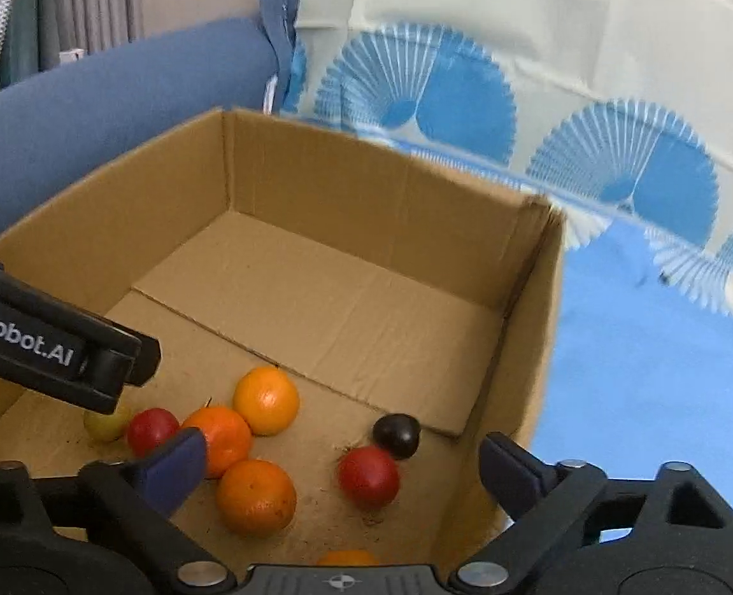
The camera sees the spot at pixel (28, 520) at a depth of 2.3 in.
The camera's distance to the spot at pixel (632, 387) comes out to 14.2 in.
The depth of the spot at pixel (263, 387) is 10.1 in.
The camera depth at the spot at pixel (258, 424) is 9.9 in.
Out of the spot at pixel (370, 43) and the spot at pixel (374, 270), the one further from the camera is the spot at pixel (370, 43).
